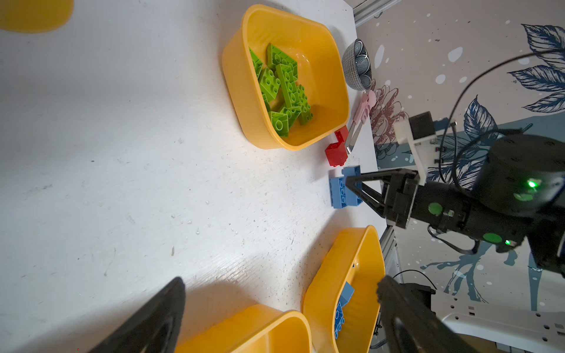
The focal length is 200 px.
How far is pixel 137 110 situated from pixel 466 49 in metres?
0.766

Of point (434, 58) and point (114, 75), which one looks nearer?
point (114, 75)

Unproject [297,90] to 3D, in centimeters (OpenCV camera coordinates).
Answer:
(2.5, -12.6, 32.9)

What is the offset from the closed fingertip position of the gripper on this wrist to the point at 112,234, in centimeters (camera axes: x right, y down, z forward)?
(-14.1, -0.2, 7.3)

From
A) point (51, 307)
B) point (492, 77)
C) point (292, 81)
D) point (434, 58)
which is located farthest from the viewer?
point (434, 58)

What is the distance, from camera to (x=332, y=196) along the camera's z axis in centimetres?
43.7

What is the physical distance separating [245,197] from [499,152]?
284 mm

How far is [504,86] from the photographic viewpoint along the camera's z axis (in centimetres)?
50.3

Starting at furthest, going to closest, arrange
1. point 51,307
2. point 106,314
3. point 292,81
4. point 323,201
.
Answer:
point 323,201, point 292,81, point 106,314, point 51,307

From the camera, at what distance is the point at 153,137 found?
19.5cm

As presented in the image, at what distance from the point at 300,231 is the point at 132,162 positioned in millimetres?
264

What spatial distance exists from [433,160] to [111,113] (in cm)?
37.1

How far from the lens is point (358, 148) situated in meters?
0.580

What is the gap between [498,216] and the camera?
0.227 meters

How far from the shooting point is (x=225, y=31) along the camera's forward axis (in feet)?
0.877

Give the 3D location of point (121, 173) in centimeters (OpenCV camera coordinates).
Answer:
(-14.1, 0.1, 17.4)

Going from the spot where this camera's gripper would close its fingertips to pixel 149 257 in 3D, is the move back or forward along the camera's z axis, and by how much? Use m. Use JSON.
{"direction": "forward", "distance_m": 0.091}

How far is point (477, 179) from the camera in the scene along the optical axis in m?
0.226

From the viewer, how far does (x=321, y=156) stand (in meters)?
0.424

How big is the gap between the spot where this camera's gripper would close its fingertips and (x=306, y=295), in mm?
288

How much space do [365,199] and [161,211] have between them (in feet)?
0.913

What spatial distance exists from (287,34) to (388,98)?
20.52 inches

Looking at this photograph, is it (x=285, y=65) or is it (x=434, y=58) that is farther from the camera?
(x=434, y=58)

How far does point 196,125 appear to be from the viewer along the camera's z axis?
228mm

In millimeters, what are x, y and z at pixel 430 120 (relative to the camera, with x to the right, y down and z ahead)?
(197, -64, 263)

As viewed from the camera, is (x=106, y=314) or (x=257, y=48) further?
(x=257, y=48)

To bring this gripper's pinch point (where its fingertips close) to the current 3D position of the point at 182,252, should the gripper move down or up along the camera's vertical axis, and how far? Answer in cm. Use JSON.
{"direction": "down", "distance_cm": 2.7}
